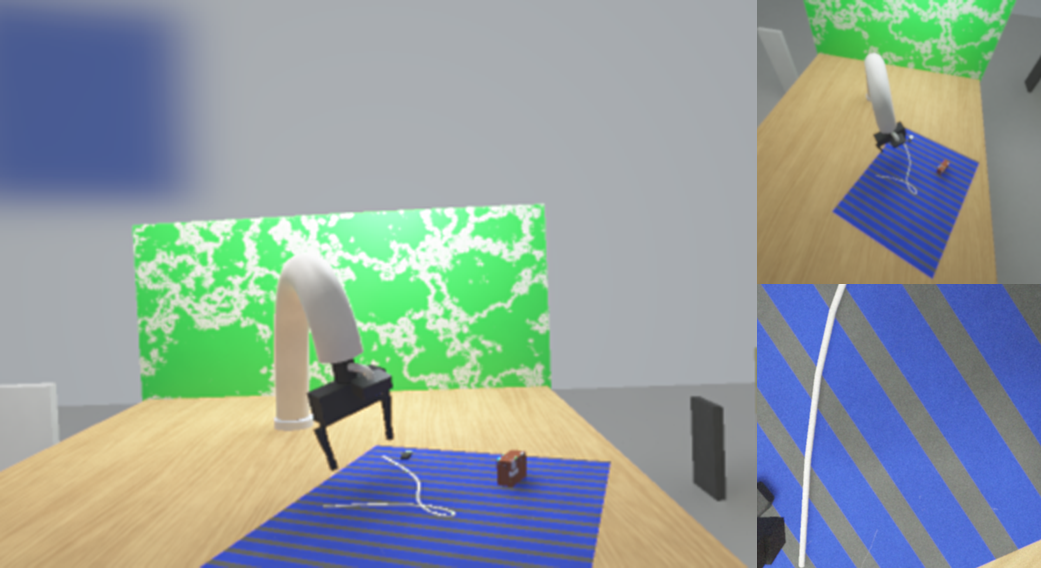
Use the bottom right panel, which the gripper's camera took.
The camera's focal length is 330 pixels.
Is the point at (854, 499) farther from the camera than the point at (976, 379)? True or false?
true

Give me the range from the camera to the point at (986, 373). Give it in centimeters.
14.6 cm

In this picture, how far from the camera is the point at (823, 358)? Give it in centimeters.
15.8 cm

